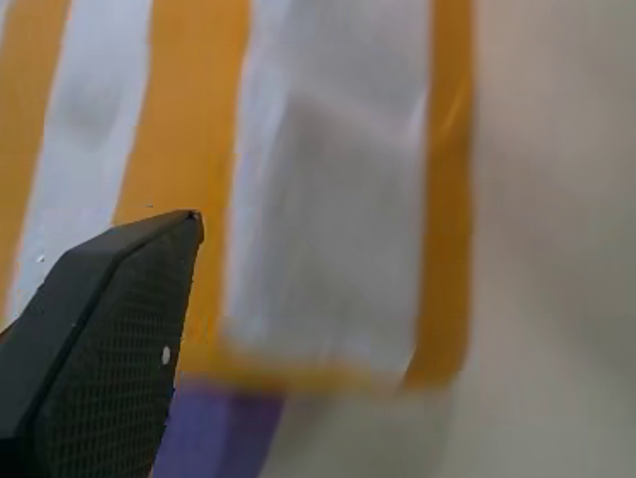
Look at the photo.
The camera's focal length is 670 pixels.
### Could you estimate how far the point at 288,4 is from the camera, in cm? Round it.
17

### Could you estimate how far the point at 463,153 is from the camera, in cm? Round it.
22

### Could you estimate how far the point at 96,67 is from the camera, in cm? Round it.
18

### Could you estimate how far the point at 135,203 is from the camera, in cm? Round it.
16

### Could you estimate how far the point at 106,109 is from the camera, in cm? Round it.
17

